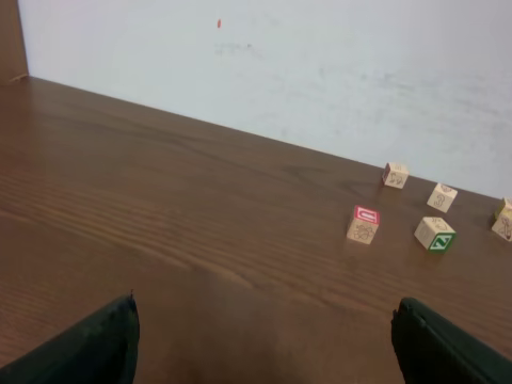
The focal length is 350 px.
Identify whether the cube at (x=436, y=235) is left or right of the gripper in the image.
right
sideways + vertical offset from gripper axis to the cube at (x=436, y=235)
8.0 inches to the right, then 6.2 inches down
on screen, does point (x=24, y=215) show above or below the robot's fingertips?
above
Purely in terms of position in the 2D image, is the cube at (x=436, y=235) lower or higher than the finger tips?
higher
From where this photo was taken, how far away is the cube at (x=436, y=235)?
16.4 inches
